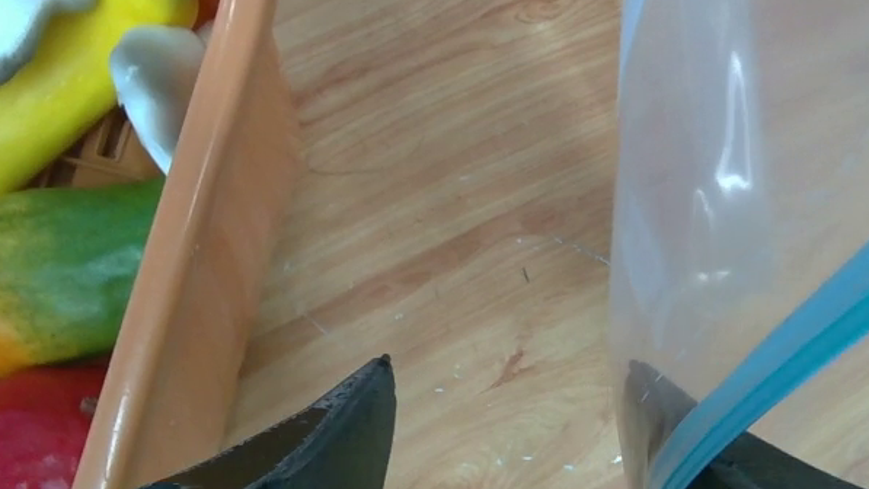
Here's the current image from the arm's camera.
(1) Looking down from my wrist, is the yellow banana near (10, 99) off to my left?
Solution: yes
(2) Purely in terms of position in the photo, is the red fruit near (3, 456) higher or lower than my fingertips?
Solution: lower
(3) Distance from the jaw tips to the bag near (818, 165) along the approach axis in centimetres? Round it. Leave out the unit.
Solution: 19
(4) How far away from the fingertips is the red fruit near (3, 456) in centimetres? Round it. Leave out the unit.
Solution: 16
